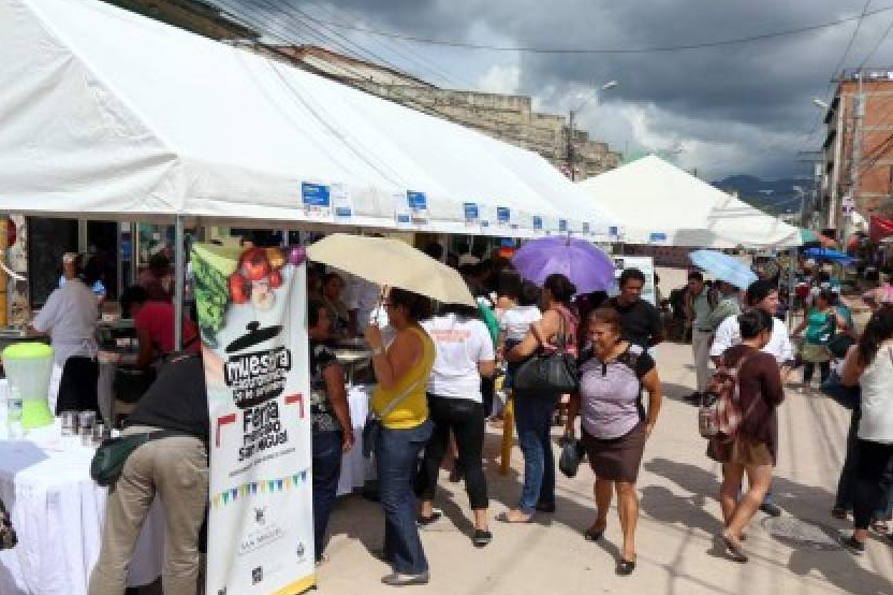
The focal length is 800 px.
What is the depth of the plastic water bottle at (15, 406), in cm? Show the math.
Edges: (10, 382), (14, 435)
Physical span ≈ 30.3 cm
Span in pixels = √((14 - 10)² + (435 - 382)²) = 53 px
Distance from the camera = focal length · physical span / span in pixels = 800 · 30.3 / 53 = 457.4 cm
